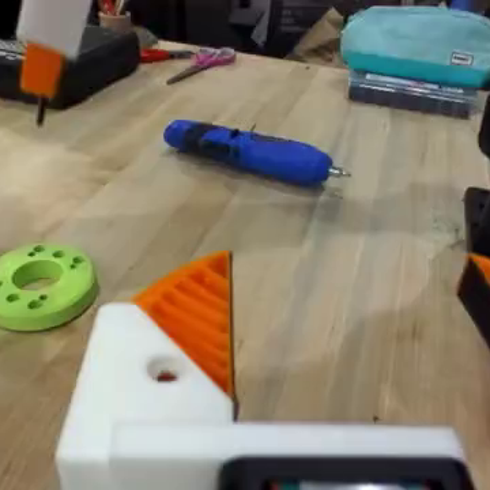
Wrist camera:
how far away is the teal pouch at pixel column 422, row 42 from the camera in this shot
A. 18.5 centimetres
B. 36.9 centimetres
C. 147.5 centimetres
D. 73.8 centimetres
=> D
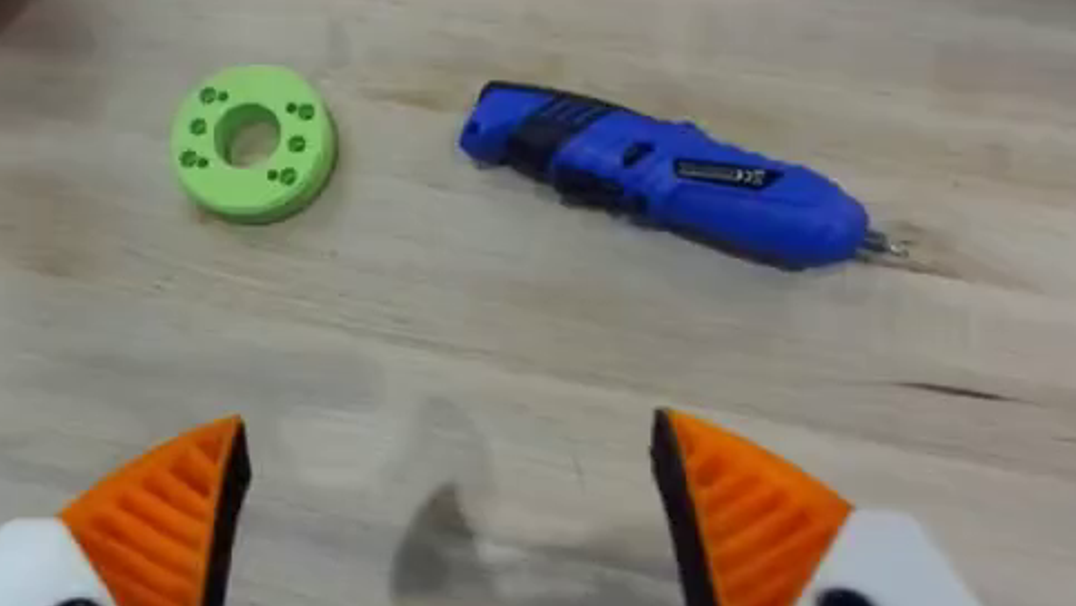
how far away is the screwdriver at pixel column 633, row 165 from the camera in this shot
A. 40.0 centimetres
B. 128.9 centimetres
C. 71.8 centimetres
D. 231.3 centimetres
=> A
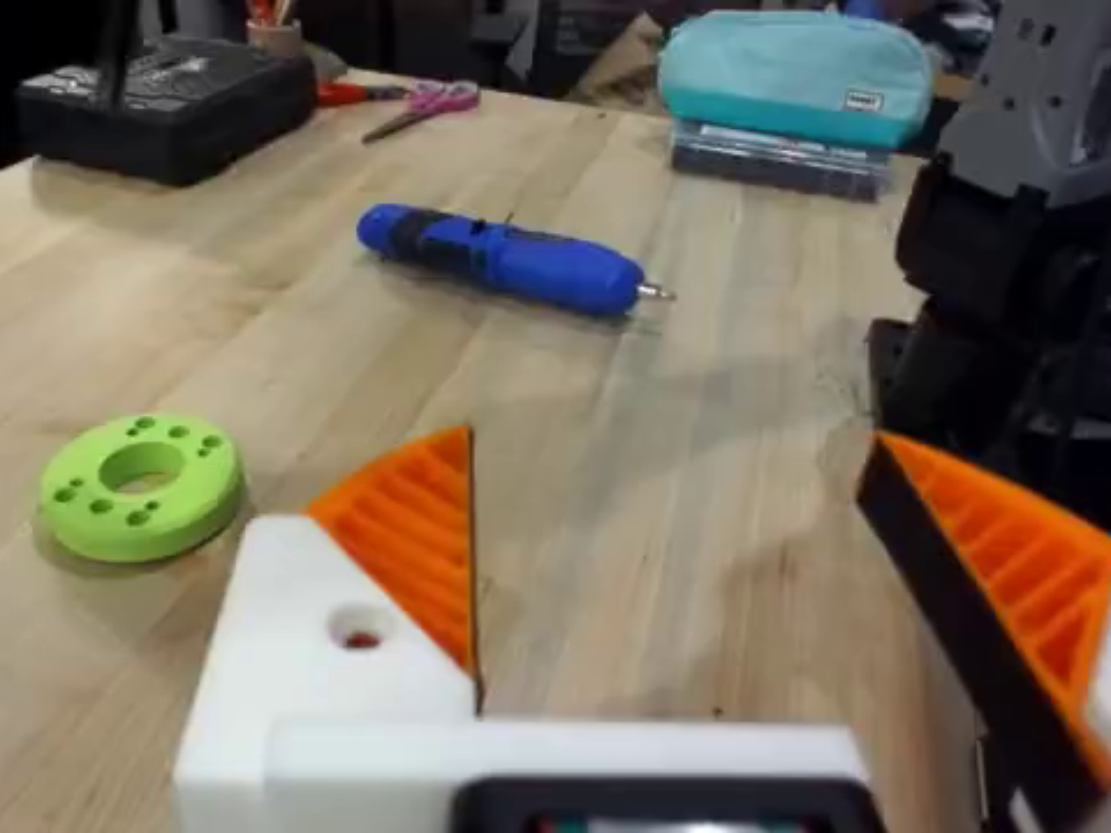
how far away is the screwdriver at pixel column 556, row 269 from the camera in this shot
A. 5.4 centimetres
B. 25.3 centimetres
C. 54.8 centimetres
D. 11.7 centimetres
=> C
